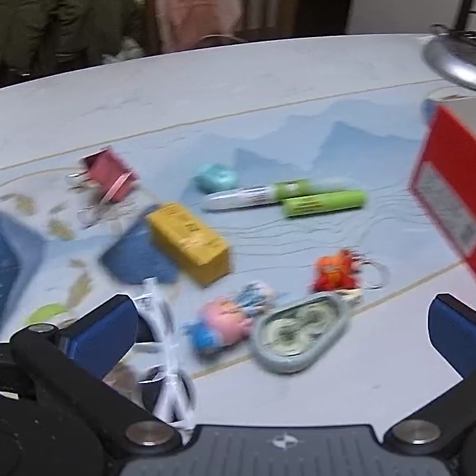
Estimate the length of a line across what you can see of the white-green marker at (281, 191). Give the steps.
Real size ≈ 14.3 cm
Opposite edges: (201, 204), (346, 182)
Size in the image = sqrt((346 - 201)^2 + (204 - 182)^2) = 147 px
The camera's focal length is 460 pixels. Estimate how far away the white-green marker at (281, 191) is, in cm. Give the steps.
Depth = focal length * real size / size in the image = 460 * 14.3 / 147 = 44.7 cm
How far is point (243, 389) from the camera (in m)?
0.300
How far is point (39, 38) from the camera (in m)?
1.085
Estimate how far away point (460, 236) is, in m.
0.410
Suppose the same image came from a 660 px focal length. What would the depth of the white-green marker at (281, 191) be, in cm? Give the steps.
Depth = focal length * real size / size in the image = 660 * 14.3 / 147 = 64.2 cm
